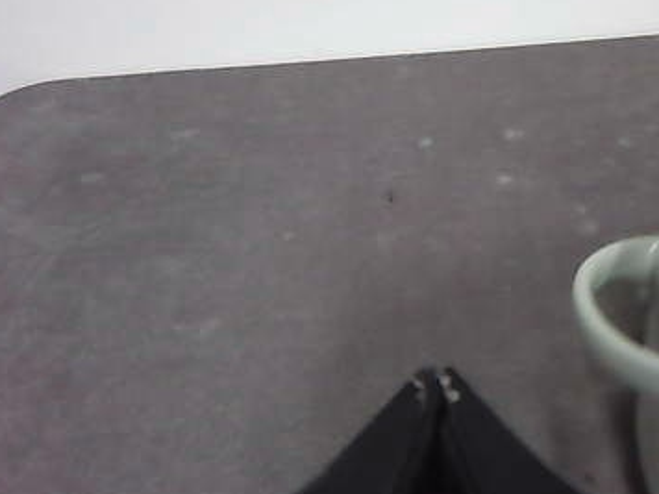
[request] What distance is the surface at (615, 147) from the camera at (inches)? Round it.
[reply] 22 inches.
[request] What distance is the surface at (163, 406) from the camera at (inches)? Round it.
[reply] 16 inches.
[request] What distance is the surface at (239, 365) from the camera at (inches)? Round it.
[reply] 16 inches.
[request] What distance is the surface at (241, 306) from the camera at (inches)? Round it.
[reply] 18 inches.
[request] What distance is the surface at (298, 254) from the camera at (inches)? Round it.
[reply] 20 inches.
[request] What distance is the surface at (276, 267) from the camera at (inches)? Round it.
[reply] 19 inches.
